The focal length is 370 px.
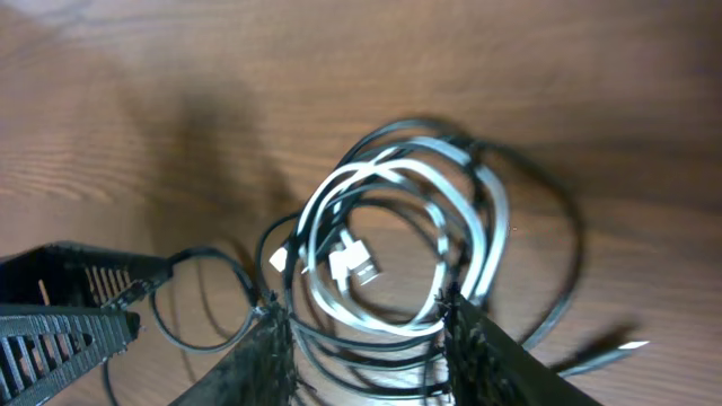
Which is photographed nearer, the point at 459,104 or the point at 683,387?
the point at 683,387

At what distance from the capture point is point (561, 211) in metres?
0.194

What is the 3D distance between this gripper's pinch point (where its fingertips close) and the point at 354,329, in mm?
146

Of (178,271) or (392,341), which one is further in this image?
(178,271)

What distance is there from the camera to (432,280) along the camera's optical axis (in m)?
0.217

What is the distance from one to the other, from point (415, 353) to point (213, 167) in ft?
0.739

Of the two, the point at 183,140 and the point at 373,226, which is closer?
the point at 373,226

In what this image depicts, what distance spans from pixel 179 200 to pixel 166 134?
7.5 cm

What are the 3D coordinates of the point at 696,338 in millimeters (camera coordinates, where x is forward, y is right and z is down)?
(161, 150, 61)

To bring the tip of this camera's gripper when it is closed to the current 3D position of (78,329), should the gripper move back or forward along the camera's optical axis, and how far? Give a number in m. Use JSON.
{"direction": "forward", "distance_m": 0.063}

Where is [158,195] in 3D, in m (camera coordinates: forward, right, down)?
(0.345, -0.188, -0.005)

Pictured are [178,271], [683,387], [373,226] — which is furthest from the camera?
[178,271]

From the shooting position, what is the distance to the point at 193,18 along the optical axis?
37.6 cm

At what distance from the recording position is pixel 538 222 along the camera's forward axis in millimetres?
198

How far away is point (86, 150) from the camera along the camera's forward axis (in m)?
0.419

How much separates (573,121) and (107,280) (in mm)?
312

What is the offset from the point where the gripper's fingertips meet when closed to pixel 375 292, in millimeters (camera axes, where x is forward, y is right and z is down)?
(137, 11, 23)

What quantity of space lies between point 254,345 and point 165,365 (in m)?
0.284

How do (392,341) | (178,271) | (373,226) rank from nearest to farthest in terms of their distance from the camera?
(392,341), (373,226), (178,271)

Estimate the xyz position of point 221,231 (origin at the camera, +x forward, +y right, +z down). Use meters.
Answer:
(0.299, -0.111, 0.025)

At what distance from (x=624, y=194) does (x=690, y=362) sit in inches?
3.12

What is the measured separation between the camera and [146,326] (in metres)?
0.318

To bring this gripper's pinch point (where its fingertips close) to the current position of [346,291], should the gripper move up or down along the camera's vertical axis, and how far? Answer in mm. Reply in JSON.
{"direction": "down", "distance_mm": 24}

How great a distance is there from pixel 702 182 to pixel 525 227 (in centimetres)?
8.0

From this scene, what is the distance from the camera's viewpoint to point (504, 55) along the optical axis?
22.4cm

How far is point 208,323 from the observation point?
0.943 ft

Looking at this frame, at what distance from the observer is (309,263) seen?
0.245 metres
